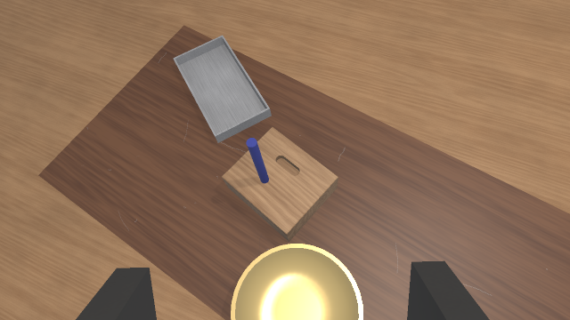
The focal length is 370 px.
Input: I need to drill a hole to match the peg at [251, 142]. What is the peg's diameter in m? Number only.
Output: 0.007
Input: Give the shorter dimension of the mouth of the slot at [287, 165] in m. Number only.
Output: 0.008
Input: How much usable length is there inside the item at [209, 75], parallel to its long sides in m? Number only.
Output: 0.100
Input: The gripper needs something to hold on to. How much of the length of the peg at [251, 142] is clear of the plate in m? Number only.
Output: 0.062
